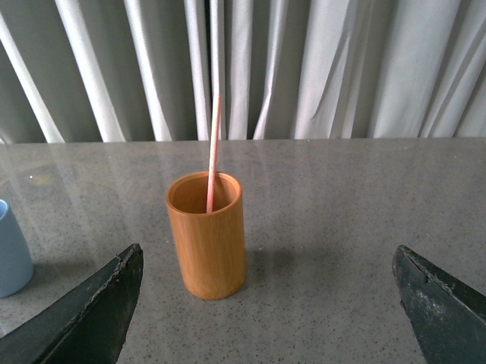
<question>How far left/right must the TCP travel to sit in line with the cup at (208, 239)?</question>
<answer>Left 4.3 centimeters</answer>
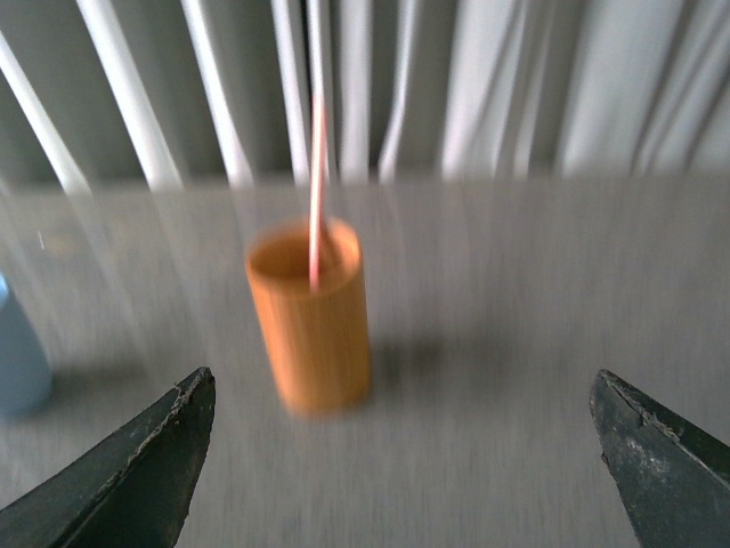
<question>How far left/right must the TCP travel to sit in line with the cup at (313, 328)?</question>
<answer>Left 4.4 centimeters</answer>
